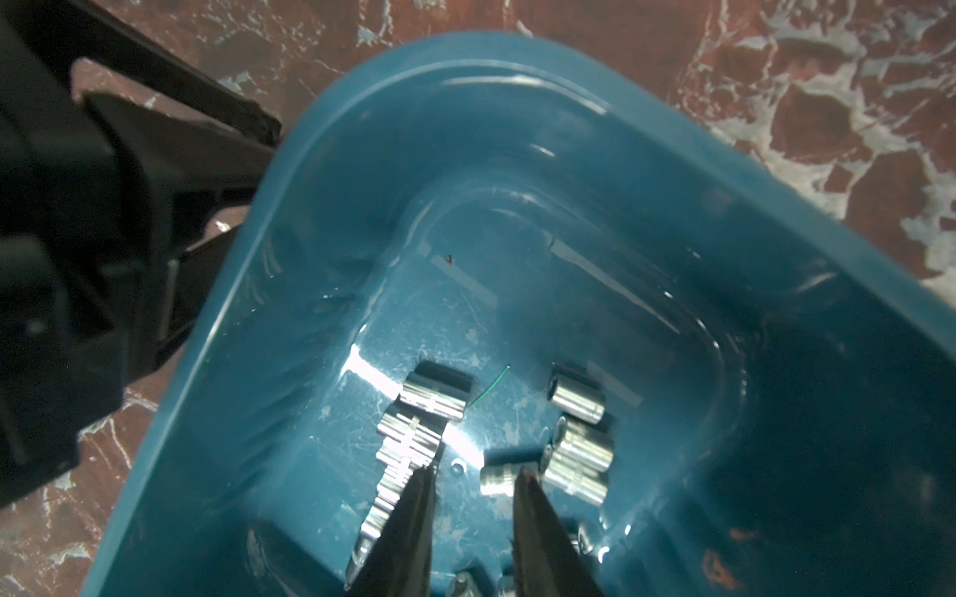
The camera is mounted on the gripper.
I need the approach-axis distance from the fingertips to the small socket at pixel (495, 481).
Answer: 1.0 inches
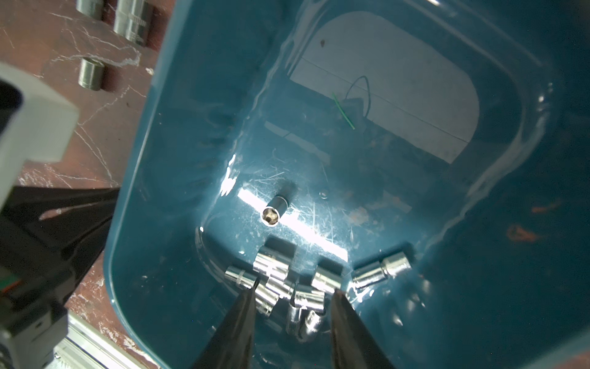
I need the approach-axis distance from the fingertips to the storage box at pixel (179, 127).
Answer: 1.4 inches
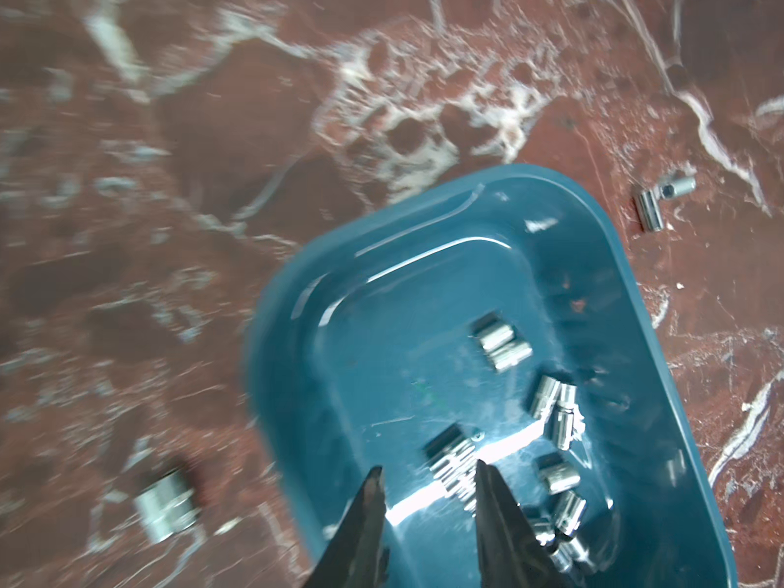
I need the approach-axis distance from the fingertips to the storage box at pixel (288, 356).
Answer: 2.4 inches
